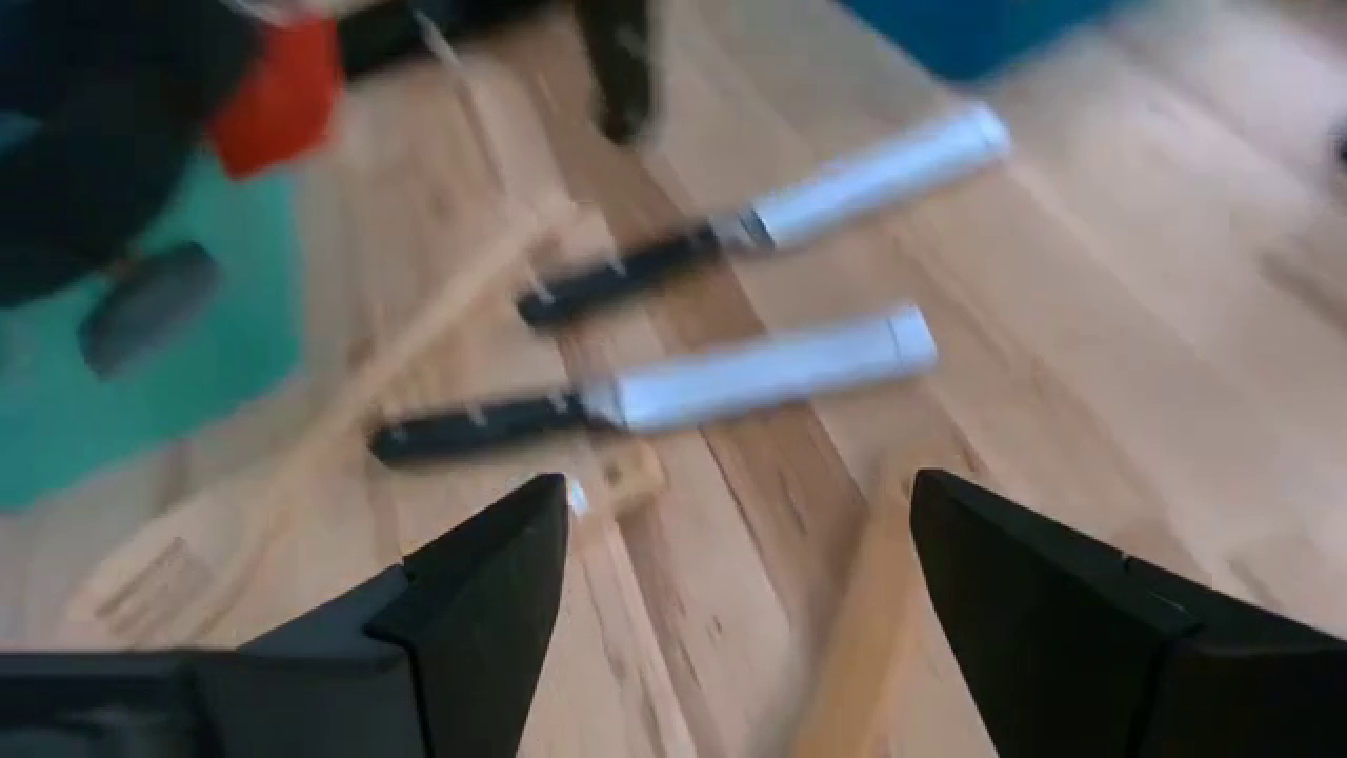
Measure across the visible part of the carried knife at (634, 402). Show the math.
Physical span ≈ 23.4 cm
Endpoints: (379, 460), (931, 335)
Apparent span = sqrt((931 - 379)^2 + (460 - 335)^2) = 566 px
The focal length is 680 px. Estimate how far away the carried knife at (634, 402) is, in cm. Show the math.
Depth = focal length * physical span / apparent span = 680 * 23.4 / 566 = 28.1 cm
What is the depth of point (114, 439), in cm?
32.5
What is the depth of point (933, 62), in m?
0.352
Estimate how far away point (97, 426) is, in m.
0.316
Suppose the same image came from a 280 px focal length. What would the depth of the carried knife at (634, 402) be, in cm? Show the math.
Depth = focal length * physical span / apparent span = 280 * 23.4 / 566 = 11.6 cm
